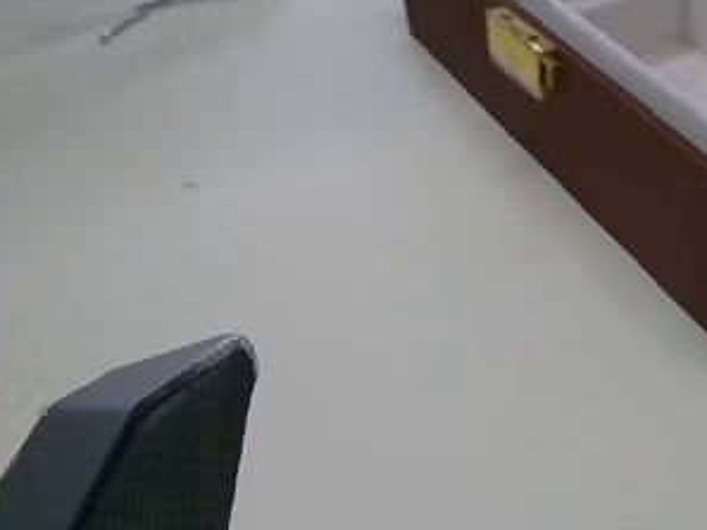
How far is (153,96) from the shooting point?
38.1 centimetres

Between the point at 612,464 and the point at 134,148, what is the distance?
0.717ft

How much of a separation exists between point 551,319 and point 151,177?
0.158m

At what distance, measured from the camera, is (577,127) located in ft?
0.876

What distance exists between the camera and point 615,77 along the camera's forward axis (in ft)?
0.794

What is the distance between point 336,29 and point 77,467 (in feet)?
1.135

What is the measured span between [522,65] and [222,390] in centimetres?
20.4

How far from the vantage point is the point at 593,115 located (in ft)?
0.836

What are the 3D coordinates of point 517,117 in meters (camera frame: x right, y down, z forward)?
(0.055, -0.049, 0.307)

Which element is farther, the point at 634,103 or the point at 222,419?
the point at 634,103

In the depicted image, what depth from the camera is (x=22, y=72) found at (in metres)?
0.413

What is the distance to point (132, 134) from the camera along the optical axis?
36.2cm

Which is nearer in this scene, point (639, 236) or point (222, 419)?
point (222, 419)

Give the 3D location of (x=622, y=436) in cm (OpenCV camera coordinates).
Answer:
(6.4, 4.1, 21.5)

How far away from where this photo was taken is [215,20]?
42.2cm

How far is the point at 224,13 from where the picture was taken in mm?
427

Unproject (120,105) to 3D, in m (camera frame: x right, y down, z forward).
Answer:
(-0.088, -0.061, 0.380)

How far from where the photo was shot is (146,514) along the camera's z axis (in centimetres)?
7.5

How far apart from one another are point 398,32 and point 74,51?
13.9 cm

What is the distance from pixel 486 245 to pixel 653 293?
0.053m
